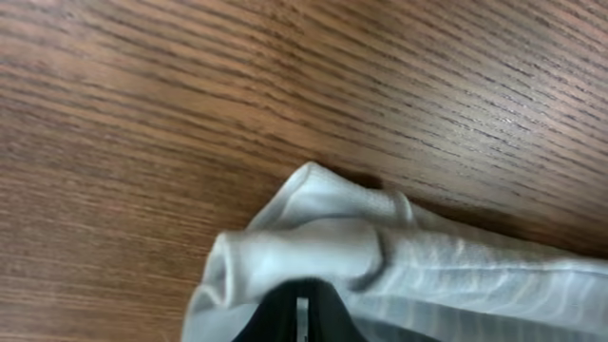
Can you tell how far the garment at (433, 276) is from the camera?
Answer: approx. 0.106m
Identify whether the garment at (433, 276) is left or right of the gripper in the image.
Answer: right
